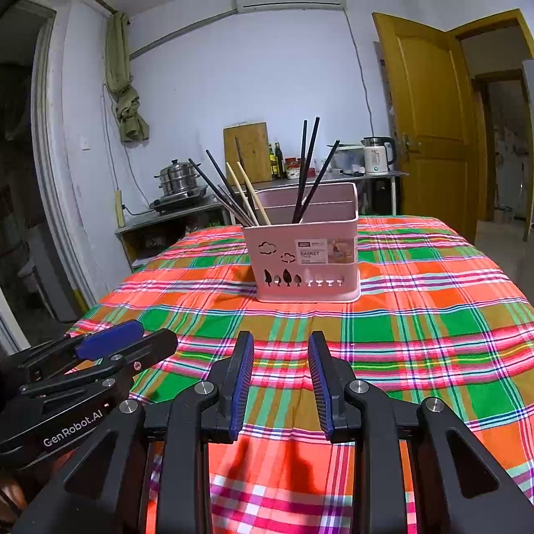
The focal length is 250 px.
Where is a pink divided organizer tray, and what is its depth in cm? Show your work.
Location: (309, 260)
Opposite edges: (247, 245), (356, 242)
Size in pixels = √((356 − 247)² + (245 − 242)²) = 109 px
Real size ≈ 13.8 cm
Distance = focal length × real size / size in pixels = 250 × 13.8 / 109 = 31.7 cm
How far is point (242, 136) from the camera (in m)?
1.580
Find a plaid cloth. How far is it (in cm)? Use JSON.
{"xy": [439, 323], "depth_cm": 24.6}
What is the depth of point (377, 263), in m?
0.396
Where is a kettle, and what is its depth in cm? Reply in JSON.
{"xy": [377, 160], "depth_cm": 131.8}
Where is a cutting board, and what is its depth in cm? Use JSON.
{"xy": [254, 141], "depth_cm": 158.9}
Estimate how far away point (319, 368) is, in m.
0.092
